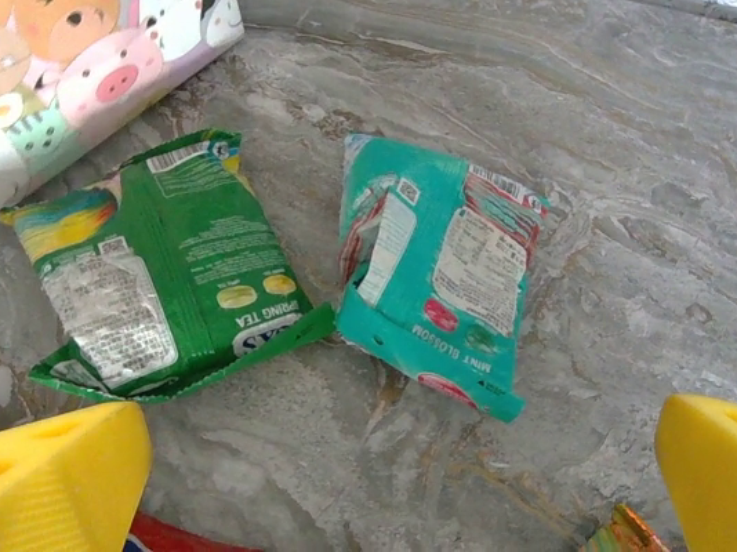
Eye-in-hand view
**To tow the green packet @ (x=162, y=262) closer to the centre of the photo, which side of it should the rope be tied to, right or left?**
right

**Tap the green packet @ (x=162, y=262) on its left side, camera view. Does the green packet @ (x=162, y=262) end up farther or closer, relative to the teal packet @ (x=438, y=271)?**
closer

**Does the bag @ (x=79, y=14) come before or after the image centre in a left-to-right scan?**
before

**If the camera pans right, does the bag @ (x=79, y=14) leave the frame later or earlier than whatever is at the centre right now?**
earlier

